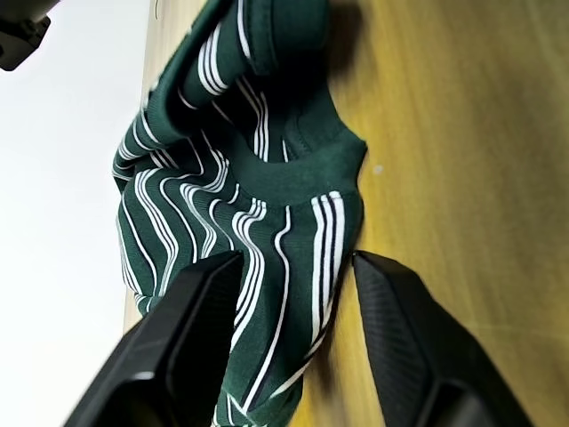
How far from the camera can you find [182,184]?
0.193 m

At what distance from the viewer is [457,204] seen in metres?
0.079

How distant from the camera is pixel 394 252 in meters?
0.093

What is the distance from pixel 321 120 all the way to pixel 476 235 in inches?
3.00

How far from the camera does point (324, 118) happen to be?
11.8 cm

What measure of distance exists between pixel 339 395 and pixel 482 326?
61mm

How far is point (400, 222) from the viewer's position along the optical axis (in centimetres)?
9.3

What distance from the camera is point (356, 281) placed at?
0.097 m

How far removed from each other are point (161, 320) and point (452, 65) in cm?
10.7

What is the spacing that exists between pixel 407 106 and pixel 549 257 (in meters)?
0.061

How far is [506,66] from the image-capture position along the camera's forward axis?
0.069m

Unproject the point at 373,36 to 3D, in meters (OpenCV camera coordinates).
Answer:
(0.032, -0.074, 0.103)

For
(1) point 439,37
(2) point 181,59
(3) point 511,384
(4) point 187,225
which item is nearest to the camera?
(3) point 511,384

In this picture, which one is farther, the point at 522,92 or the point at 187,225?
the point at 187,225

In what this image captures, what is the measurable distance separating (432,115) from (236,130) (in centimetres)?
11.1

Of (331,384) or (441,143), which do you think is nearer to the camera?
(441,143)

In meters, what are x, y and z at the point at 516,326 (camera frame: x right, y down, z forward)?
(0.055, 0.023, 0.065)

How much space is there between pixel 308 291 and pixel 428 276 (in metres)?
0.045

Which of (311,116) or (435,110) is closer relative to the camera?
(435,110)

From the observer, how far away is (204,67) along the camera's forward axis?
114 mm

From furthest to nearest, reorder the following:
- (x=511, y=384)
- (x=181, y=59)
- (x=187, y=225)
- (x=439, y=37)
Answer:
(x=187, y=225), (x=181, y=59), (x=439, y=37), (x=511, y=384)

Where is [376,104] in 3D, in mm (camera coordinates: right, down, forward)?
(33, -48, 102)

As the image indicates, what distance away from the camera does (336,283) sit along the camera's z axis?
0.105m
